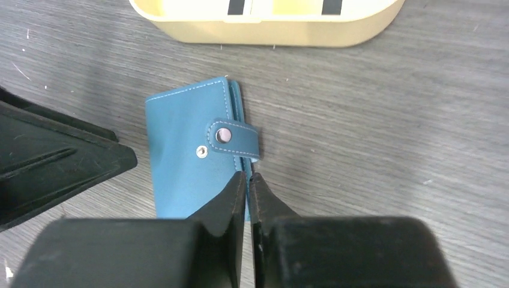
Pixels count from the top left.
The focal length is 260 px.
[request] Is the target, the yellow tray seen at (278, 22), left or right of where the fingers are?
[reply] right
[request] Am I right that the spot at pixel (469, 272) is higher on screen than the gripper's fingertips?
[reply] no
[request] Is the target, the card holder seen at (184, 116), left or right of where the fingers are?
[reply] left
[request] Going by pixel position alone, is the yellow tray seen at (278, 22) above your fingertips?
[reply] yes
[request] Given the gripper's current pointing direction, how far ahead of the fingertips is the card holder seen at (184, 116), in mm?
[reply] about 59 millimetres
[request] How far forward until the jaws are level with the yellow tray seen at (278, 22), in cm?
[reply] about 7.1 centimetres
